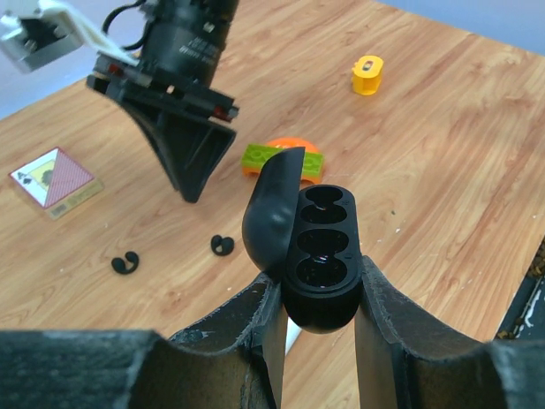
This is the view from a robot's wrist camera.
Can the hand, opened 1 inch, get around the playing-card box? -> No.
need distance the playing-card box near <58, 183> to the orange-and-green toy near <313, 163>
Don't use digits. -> Twelve inches.
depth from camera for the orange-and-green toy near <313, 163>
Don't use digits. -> Eighteen inches.
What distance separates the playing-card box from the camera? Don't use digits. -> Eighteen inches.
